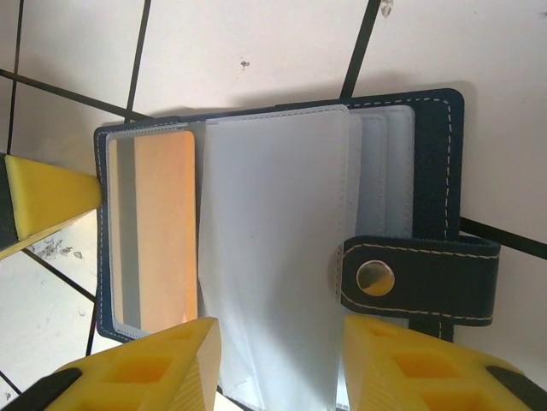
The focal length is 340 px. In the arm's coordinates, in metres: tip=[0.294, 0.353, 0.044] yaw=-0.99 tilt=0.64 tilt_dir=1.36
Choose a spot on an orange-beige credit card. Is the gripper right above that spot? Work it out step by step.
Orange-beige credit card: at (163, 232)
Spot straight below the gripper: (293, 323)
Gap right in the picture ≈ -0.061 m
Gap up in the picture ≈ 0.025 m
Picture right, in the arm's axes = (cos(yaw), sin(yaw)) = (cos(-0.99), sin(-0.99)) = (0.549, -0.836)
Picture up, in the arm's axes = (-sin(yaw), cos(yaw)) = (0.836, 0.549)
Move = gap right × picture right + gap up × picture up = -0.061 × (0.549, -0.836) + 0.025 × (0.836, 0.549) = (-0.013, 0.065) m
New position = tip + move = (0.294, 0.353) + (-0.013, 0.065) = (0.281, 0.418) m
Length of the move = √((-0.013)² + 0.065²) = 0.066 m
Lined up (within 0.02 m)? 0.066 ≥ 0.02, so no
